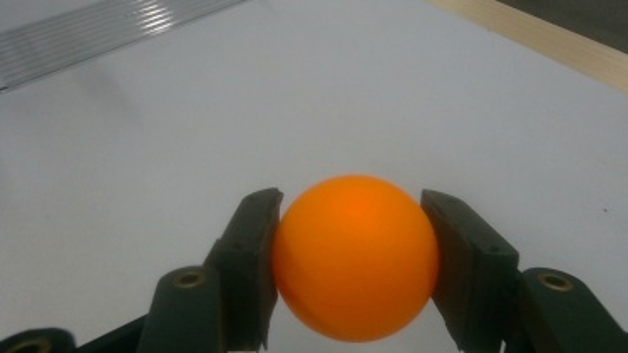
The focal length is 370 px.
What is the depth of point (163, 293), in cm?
6.3
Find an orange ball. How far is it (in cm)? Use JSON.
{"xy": [354, 248], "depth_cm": 7.1}
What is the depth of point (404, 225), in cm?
7.5
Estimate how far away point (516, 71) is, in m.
0.286
